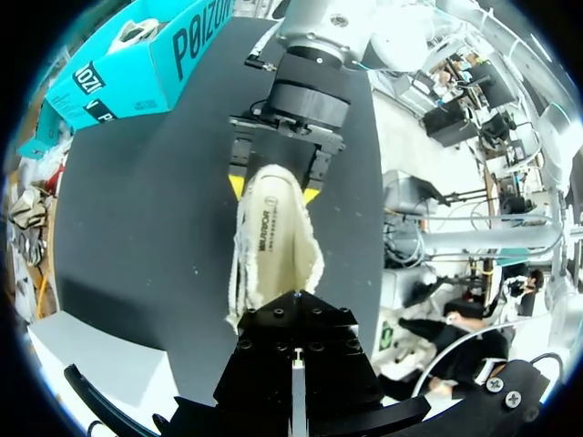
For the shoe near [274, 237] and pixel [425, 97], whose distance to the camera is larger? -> It would be pixel [425, 97].
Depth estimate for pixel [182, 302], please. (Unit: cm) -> That's 22 centimeters.
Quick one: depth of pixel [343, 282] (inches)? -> About 12 inches from the camera.
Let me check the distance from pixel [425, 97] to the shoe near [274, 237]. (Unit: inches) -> I'd say 82 inches.
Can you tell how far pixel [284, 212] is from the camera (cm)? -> Roughly 25 centimeters.
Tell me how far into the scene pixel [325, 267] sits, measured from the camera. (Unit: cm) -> Maybe 30 centimeters.
